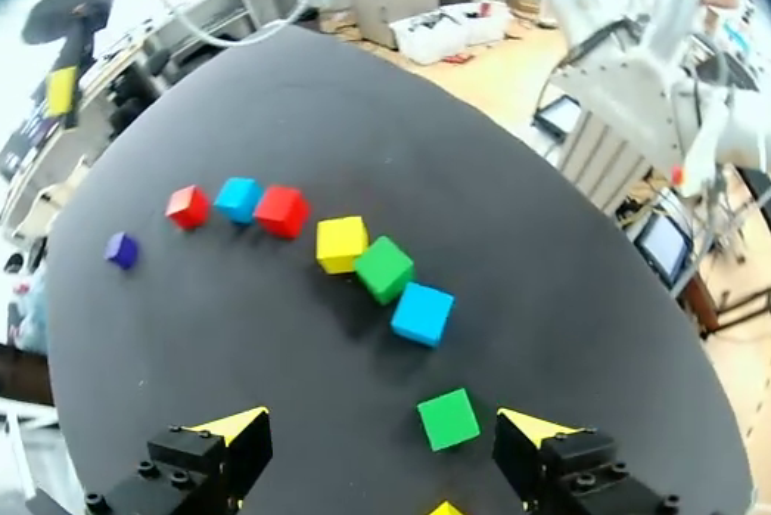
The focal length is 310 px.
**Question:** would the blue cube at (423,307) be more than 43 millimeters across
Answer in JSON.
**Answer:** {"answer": false}

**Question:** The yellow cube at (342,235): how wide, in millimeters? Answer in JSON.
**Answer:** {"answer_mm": 35}

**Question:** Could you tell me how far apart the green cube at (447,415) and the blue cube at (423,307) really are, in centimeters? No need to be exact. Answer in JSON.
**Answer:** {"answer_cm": 7}

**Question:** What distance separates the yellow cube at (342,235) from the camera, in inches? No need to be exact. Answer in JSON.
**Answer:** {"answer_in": 8}

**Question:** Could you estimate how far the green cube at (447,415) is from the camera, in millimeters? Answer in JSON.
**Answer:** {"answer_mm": 170}

